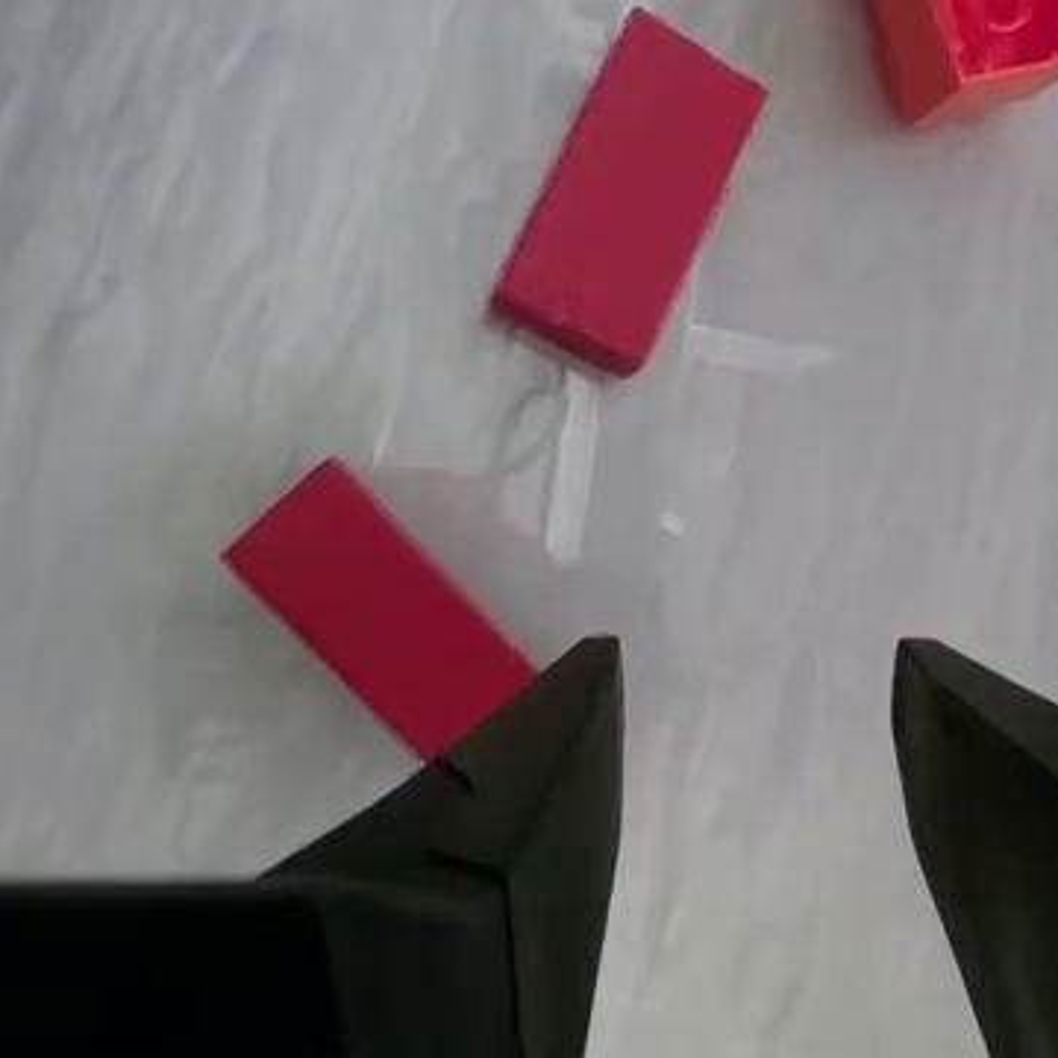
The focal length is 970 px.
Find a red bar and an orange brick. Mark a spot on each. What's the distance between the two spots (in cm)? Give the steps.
Red bar: at (377, 601), depth ≈ 16.4 cm
Orange brick: at (980, 45), depth ≈ 18.6 cm
Offset across the image ≈ 15.3 cm
Depth offset = 18.6 - 16.4 = 2.2 cm
Straight-line distance = √(offset across the image² + depth offset²) = √(15.3² + 2.2²) = 15.5 cm
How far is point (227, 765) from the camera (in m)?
0.172
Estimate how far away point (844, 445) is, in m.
0.203
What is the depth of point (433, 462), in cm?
18.2
